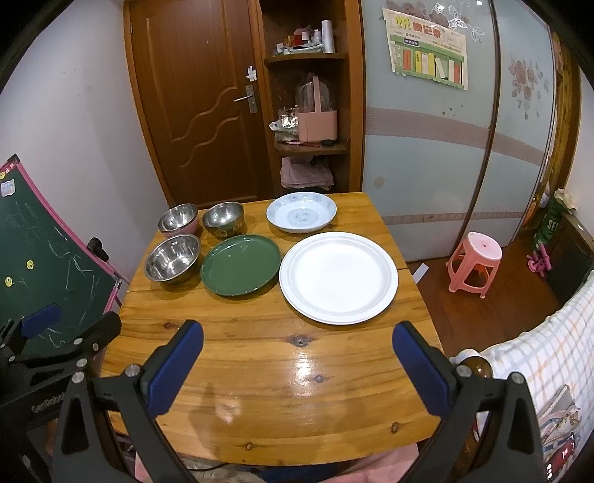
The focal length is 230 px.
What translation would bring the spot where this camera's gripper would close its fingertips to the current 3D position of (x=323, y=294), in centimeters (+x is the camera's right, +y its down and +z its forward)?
(4.5, 3.4, 28.4)

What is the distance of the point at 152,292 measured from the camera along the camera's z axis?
1.467 feet

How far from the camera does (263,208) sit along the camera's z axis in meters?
0.648

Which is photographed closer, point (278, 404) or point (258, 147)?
point (278, 404)

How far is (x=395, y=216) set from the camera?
1.074 m

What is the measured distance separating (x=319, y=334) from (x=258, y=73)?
4.632ft

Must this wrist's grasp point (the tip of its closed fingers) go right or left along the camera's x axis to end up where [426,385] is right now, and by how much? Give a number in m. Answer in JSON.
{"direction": "right", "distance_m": 0.053}

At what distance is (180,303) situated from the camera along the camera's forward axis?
1.382 feet

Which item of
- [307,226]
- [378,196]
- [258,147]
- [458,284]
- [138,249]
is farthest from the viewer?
[258,147]

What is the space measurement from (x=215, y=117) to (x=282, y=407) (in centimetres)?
153.5

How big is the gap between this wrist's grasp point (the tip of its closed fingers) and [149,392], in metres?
0.091

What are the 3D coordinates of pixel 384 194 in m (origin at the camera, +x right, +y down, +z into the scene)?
(0.403, -0.288, 0.979)

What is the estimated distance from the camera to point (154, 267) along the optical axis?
1.507 ft

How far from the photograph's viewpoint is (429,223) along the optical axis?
112.0 cm

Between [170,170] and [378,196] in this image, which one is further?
[170,170]

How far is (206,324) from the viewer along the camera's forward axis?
1.260 ft

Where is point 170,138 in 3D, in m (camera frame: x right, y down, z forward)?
(-0.881, -0.815, 1.242)

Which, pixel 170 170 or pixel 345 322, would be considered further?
pixel 170 170

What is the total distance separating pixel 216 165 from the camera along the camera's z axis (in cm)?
144.6

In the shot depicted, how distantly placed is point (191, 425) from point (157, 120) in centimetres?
167.8

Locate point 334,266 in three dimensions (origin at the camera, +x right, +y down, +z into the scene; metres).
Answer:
(0.075, 0.022, 0.460)

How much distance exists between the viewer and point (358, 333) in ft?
1.154

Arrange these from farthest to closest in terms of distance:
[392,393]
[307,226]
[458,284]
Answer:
1. [458,284]
2. [307,226]
3. [392,393]

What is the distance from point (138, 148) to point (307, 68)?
120.4 centimetres

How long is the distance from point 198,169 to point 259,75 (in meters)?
0.787

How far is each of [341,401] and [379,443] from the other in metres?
0.090

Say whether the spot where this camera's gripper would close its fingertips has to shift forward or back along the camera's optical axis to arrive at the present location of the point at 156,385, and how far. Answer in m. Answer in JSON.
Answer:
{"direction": "back", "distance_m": 0.065}
